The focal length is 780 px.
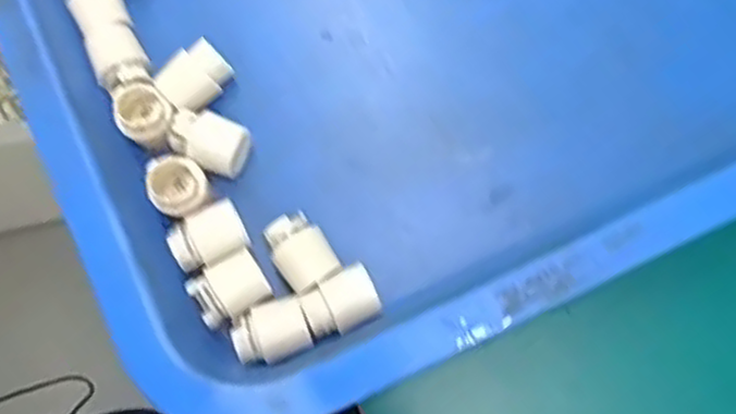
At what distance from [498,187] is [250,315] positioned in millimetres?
106

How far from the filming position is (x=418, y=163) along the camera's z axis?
0.309 m

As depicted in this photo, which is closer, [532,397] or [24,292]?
[532,397]

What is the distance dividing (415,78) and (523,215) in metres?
0.070

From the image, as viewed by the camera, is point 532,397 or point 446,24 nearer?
point 446,24

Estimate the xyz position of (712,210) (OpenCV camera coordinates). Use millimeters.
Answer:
(118, 1, 268)

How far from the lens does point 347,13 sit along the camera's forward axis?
32.2cm

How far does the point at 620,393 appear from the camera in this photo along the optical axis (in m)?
0.437

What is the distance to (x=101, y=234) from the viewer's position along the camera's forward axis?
272 millimetres

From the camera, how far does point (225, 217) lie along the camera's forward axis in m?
0.290

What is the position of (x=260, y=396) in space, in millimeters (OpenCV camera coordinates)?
(-35, 62, 256)

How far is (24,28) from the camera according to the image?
292 millimetres

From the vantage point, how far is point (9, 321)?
1.220 metres

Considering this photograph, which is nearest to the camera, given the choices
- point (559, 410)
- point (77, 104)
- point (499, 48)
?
point (77, 104)

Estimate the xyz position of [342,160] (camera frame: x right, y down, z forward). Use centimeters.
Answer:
(-1.0, -1.8, 31.0)

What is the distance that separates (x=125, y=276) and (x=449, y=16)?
16.4 centimetres

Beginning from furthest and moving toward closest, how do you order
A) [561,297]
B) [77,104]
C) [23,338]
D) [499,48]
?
[23,338] → [499,48] → [77,104] → [561,297]

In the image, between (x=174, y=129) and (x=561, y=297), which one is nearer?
(x=561, y=297)

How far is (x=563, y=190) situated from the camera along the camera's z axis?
0.996 ft

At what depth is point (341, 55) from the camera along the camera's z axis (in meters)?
0.319

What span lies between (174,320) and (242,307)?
0.97 inches

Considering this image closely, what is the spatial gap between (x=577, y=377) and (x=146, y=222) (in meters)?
0.272

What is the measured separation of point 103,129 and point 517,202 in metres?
0.160
